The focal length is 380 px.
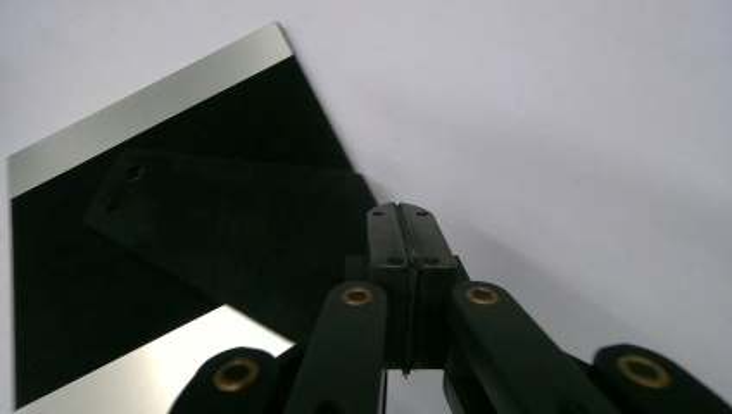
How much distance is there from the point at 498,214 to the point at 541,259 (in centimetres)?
2.2

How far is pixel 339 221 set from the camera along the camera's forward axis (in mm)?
145

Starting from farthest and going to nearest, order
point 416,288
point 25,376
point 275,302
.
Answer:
point 25,376 → point 275,302 → point 416,288

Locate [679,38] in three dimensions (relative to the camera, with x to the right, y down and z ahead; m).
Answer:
(0.134, -0.072, 0.159)

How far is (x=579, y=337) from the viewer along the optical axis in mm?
124

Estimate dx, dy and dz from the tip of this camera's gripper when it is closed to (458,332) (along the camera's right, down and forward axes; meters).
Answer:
(0.008, 0.016, -0.045)

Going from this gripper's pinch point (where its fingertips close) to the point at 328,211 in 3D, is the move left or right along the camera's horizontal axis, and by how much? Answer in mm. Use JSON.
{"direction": "left", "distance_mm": 23}

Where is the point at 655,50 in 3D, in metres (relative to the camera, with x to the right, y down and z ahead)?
(0.124, -0.067, 0.159)

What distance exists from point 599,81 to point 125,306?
22.2 cm

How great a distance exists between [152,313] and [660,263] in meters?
0.192

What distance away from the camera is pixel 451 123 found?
0.535ft

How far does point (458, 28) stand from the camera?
0.599 ft

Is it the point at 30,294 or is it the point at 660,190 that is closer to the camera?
the point at 660,190

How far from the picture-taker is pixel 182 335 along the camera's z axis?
0.149m

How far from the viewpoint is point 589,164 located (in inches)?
5.74

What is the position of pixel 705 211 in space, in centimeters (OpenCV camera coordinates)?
(12.1, 0.2, 13.2)

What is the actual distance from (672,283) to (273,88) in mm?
182

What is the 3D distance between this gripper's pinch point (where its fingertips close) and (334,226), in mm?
38

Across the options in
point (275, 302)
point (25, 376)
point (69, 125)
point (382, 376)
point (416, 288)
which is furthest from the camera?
point (69, 125)

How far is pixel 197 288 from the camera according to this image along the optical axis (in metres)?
0.145

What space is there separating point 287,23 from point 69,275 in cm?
16.4

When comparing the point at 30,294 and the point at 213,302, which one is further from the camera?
the point at 30,294

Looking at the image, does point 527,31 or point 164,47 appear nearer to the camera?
point 527,31

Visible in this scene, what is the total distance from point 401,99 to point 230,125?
84 mm

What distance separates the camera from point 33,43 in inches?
9.49

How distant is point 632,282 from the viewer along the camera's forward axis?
0.419 feet

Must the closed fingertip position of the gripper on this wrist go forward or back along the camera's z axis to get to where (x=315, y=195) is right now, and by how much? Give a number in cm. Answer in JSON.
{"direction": "forward", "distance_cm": 4.4}
